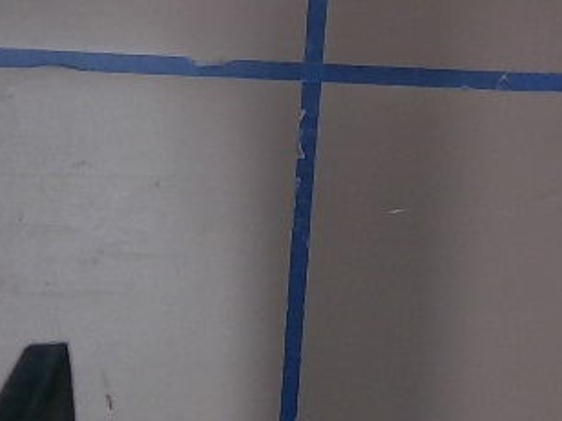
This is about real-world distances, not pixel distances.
From pixel column 453, row 93, how far is pixel column 300, row 336?
Answer:
15.6 centimetres
Tell me how far into the scene pixel column 453, row 93 sits, measured from the camera.
Answer:
44.2 centimetres
Find the distance between pixel column 311, row 88 and the camera.
Answer:
43.8 centimetres
At what distance from the camera does pixel column 415, row 170 appear?
Answer:
45.4 centimetres
Quick one: depth of pixel column 486, row 294?
Answer:
47.7 centimetres
What is the distance between the camera and pixel column 300, row 336?
Answer:
47.8 centimetres
